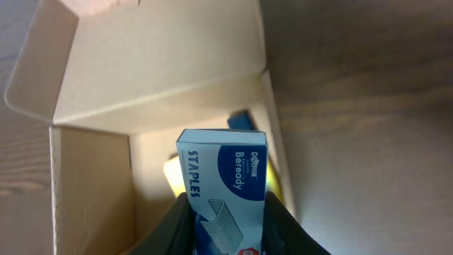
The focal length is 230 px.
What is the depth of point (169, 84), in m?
0.178
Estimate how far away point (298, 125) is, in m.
0.241
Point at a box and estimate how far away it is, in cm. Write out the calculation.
Position in the image: (222, 154)
Edges: (187, 192), (265, 192)
Size in the image = 265 - 187 = 78 px
Physical size ≈ 2.6 cm
Distance = focal length × physical size / size in the image = 230 × 2.6 / 78 = 7.7 cm
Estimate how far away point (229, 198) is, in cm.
7.9
